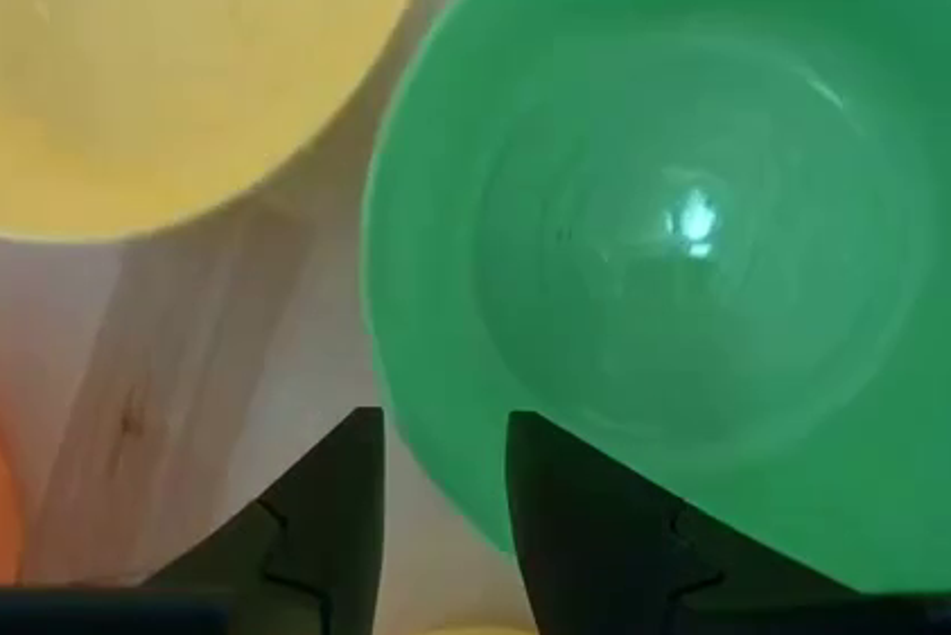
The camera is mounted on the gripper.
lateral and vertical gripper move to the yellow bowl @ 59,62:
Left: 8.0 cm / up: 5.1 cm
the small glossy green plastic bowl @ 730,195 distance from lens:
14.7 cm
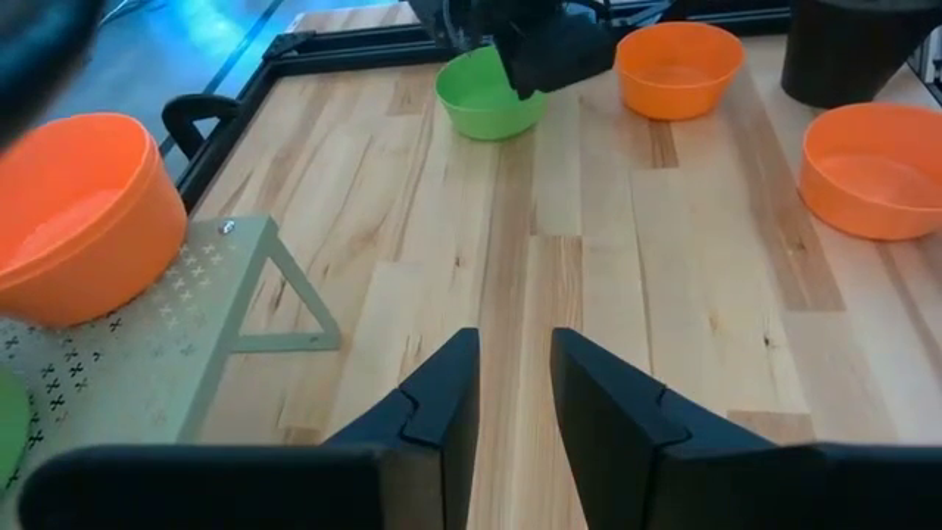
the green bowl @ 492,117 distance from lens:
46.6 cm
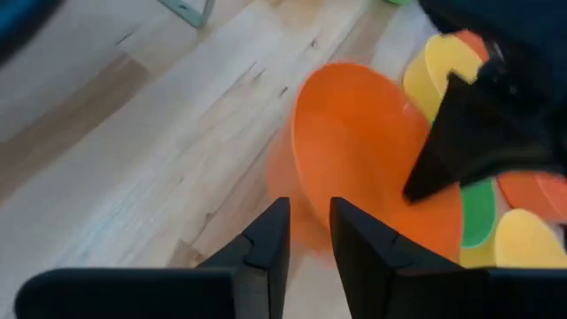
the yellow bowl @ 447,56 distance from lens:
35.5 cm
